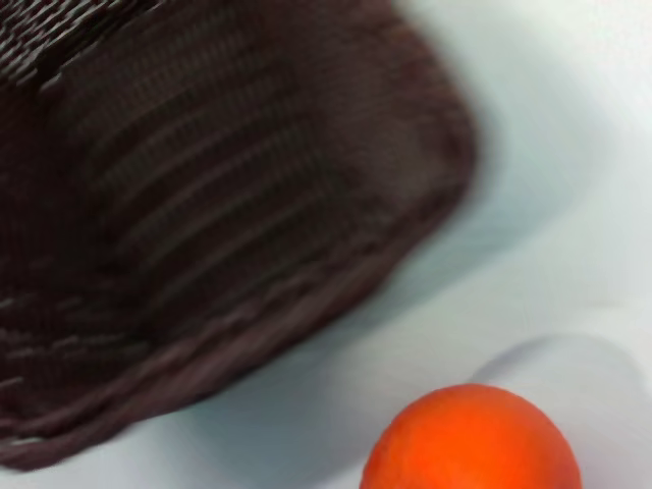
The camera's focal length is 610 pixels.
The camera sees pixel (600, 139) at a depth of 30 cm.
